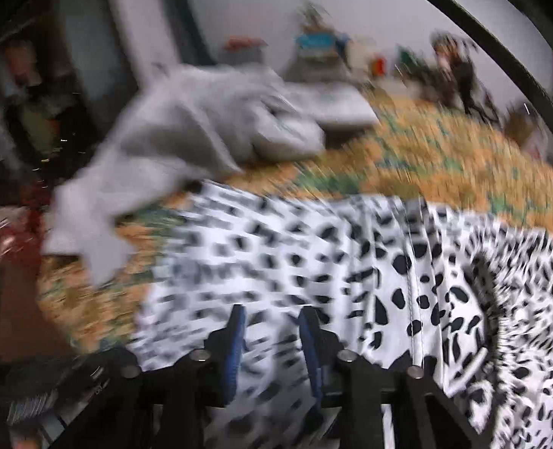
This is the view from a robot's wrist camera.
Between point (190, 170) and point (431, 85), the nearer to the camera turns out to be point (190, 170).
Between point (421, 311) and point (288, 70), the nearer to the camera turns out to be point (421, 311).
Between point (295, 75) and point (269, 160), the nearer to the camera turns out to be point (269, 160).
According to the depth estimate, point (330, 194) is 20.9cm from the camera.
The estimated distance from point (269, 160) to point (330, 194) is 8.1cm.
